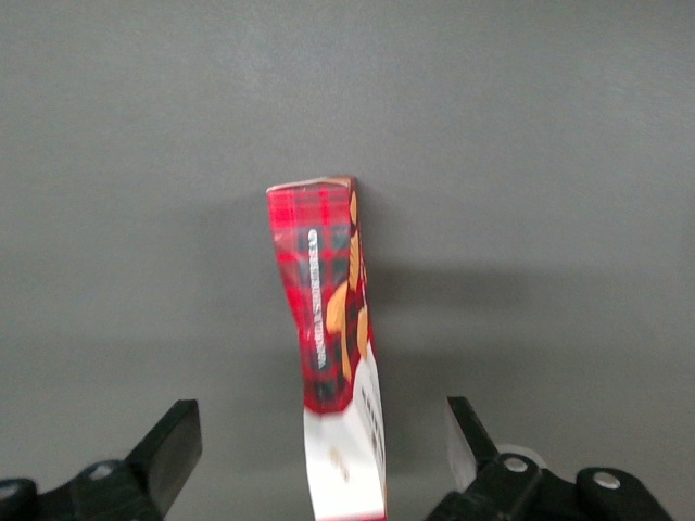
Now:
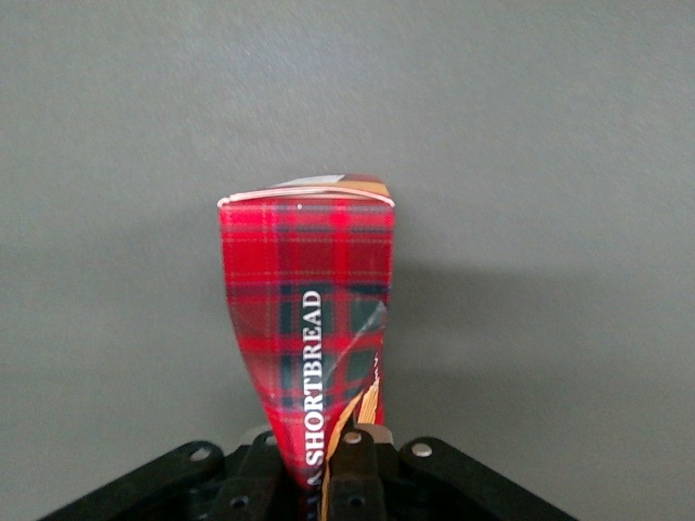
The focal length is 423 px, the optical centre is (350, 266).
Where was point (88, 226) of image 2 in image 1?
[187, 217]
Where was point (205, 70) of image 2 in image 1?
[261, 113]
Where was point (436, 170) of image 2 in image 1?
[415, 174]
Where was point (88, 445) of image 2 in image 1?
[187, 363]
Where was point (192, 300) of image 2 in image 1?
[254, 264]
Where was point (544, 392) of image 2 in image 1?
[496, 325]
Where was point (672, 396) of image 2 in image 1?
[589, 328]
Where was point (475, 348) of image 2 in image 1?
[446, 295]
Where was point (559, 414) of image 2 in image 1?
[508, 341]
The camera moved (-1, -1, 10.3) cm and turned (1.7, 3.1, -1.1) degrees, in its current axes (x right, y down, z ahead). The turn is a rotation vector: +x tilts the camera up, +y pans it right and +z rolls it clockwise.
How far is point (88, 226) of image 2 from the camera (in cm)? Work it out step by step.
In image 1: (187, 217)
Lens distortion: small
With the camera's turn undone = (187, 217) rotated by (-1.7, -3.1, 1.1) degrees = (162, 225)
Disparity in x = 162 - 88 = 74 px
Pixels from centre = 162 - 350 = -188 px
Depth = (focal length * move right - pixels from centre * move ahead) / disparity = (423 * (-1) - (-188) * 10.3) / 74 = (-423 - (-1936.4)) / 74 = 1513.4 / 74 = 20.5 cm
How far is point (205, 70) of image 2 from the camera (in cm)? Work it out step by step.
In image 1: (261, 113)
Lens distortion: small
With the camera's turn undone = (261, 113) rotated by (-1.7, -3.1, 1.1) degrees = (241, 123)
Disparity in y = 123 - 70 = 53 px
Pixels from centre = 123 - 266 = -143 px
Depth = (focal length * move down - pixels from centre * move ahead) / disparity = (423 * (-1) - (-143) * 10.3) / 53 = (-423 - (-1472.9)) / 53 = 1049.9 / 53 = 19.8 cm
